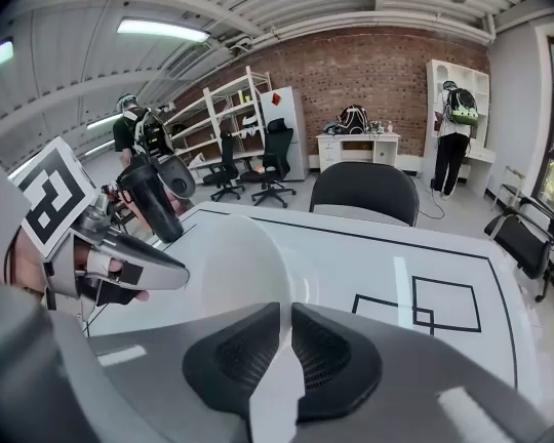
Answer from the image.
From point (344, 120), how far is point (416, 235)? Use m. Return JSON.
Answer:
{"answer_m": 2.3}
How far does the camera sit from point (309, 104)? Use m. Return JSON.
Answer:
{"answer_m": 2.3}
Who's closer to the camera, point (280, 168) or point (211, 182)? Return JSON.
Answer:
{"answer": "point (280, 168)"}
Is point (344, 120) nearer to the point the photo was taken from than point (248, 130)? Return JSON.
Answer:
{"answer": true}
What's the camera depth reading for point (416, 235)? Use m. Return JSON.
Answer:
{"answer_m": 0.2}
